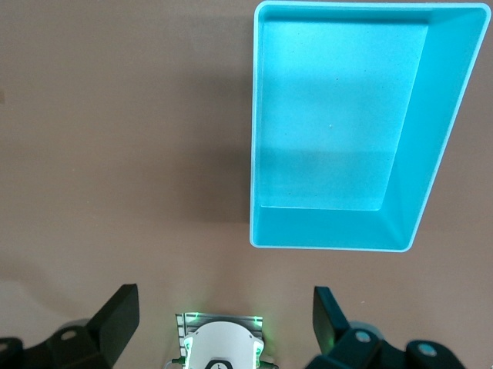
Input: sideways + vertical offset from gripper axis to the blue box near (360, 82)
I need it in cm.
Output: 17.6 centimeters to the right, 17.8 centimeters up
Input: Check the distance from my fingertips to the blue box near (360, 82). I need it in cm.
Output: 38.1 centimeters
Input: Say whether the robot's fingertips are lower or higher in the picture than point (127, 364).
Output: higher
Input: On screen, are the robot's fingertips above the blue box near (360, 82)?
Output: no
